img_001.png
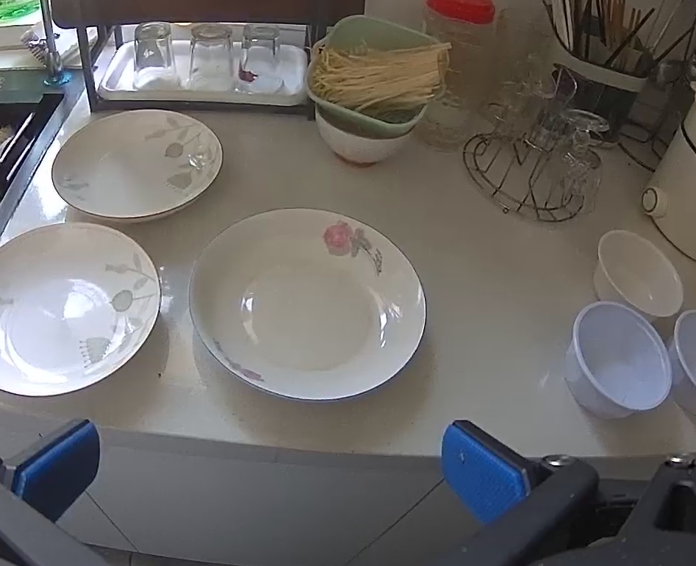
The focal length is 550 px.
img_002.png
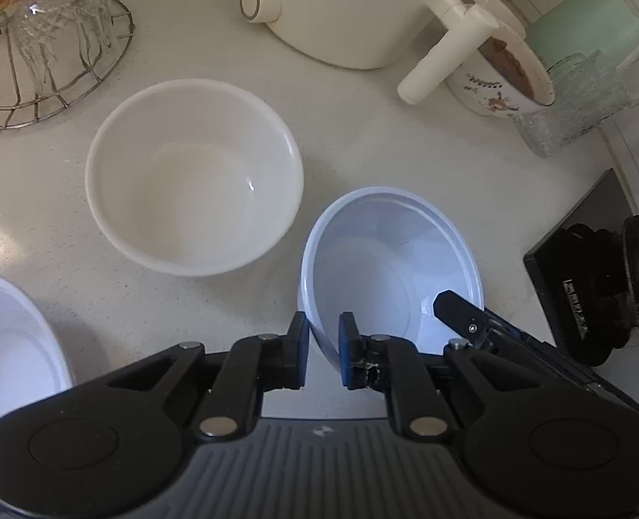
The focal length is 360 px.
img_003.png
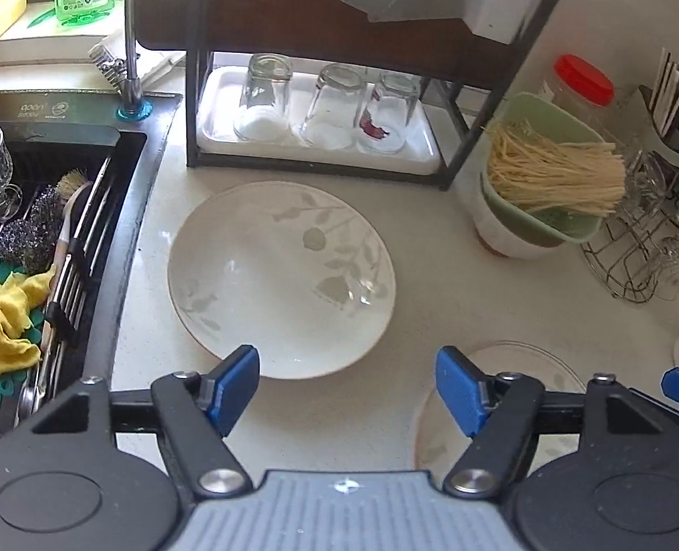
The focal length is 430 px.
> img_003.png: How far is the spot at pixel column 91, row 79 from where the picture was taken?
Maybe 43.6 centimetres.
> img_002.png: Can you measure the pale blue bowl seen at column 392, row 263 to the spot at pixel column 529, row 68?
roughly 33.7 centimetres
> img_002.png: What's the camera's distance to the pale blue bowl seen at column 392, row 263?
About 22.2 centimetres.
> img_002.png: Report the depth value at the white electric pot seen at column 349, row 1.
Its depth is about 21.3 centimetres.
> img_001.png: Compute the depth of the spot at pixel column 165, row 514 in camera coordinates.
About 67.4 centimetres.
